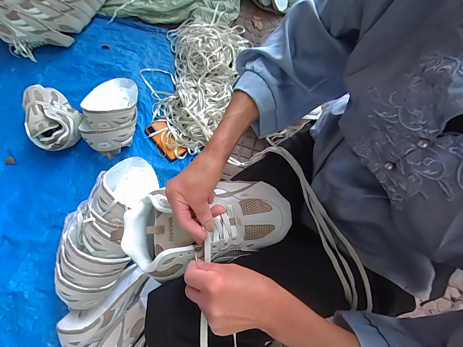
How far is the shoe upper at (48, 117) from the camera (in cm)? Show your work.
Opposite edges: (52, 87), (52, 151)
Actual span ≈ 20.9 cm
Span in the image = 151 − 87 = 64 px
Focal length ≈ 230 px
Depth = focal length × actual span ÷ span in the image = 230 × 20.9 ÷ 64 = 75.1 cm
